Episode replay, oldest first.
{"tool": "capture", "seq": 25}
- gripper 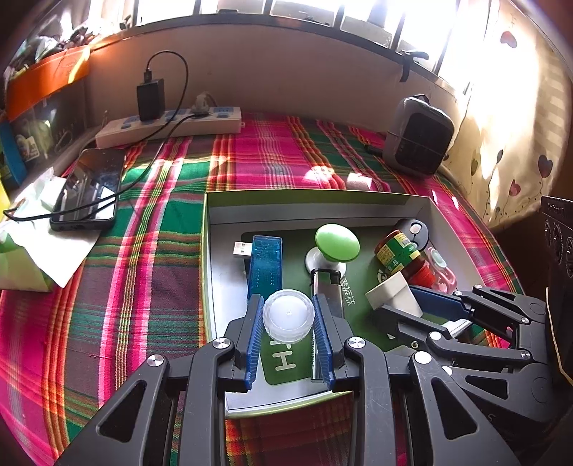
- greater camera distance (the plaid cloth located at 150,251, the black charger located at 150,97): black charger
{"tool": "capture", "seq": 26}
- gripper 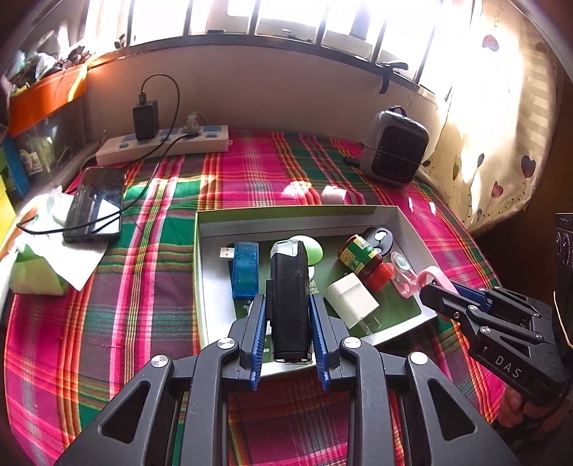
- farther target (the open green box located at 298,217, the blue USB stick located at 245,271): open green box
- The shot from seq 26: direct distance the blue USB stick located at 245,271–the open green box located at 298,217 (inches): 3.3
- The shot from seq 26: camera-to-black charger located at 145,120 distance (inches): 11.0
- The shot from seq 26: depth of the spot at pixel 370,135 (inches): 13.1
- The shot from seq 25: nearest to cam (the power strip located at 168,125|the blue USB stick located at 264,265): blue USB stick
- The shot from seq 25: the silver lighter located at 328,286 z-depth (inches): 5.8
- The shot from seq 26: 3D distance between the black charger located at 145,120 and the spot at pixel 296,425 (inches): 17.7
